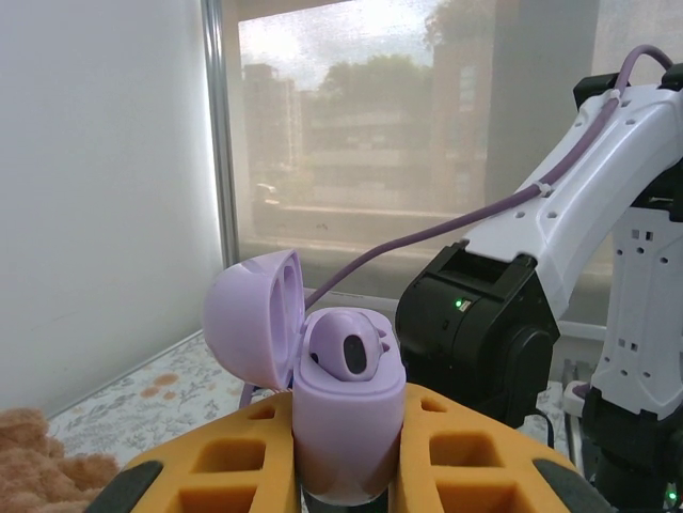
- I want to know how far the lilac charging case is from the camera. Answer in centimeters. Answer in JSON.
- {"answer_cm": 7}
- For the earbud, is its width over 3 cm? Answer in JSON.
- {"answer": false}
